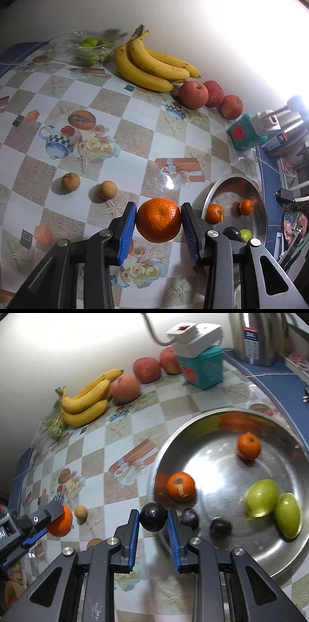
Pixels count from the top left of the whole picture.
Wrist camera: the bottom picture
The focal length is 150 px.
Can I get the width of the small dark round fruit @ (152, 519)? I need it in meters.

0.023

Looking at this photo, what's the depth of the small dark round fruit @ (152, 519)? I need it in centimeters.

11.5

